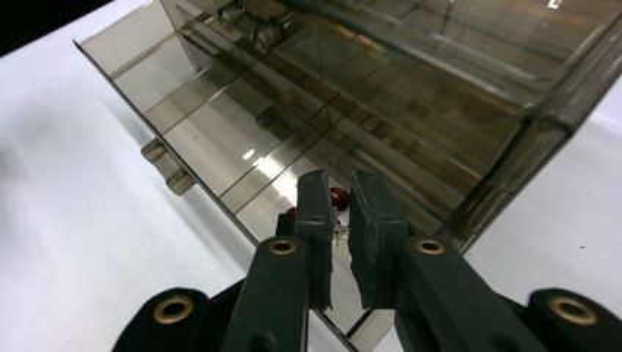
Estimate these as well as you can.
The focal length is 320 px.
Prompt: So how far away from us is the point at (565,200) in this picture?
Response: 0.167 m

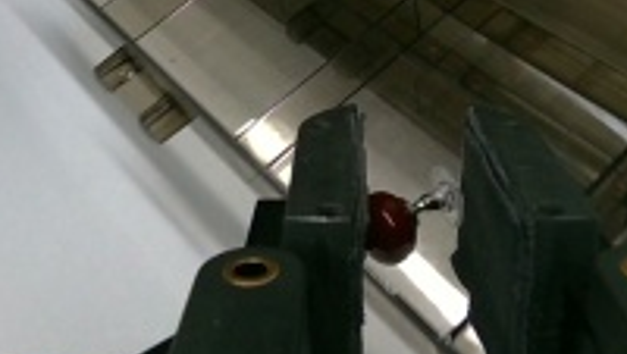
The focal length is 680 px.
Prompt: So how far away from us is the point at (186,10) in this picture?
Response: 0.278 m

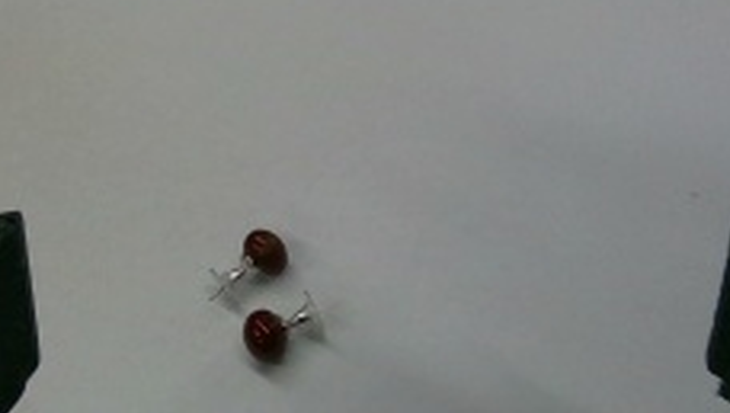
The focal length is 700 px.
Prompt: So how far away from us is the point at (622,372) in this picture?
Response: 0.140 m

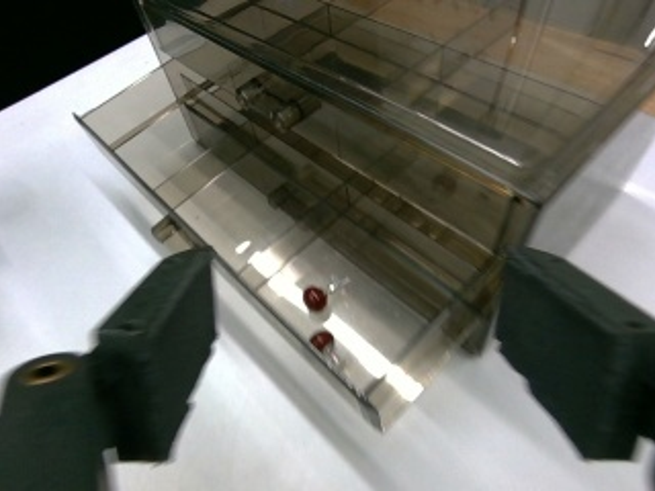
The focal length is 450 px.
Prompt: So how far away from us is the point at (631,60) in this picture?
Response: 0.148 m

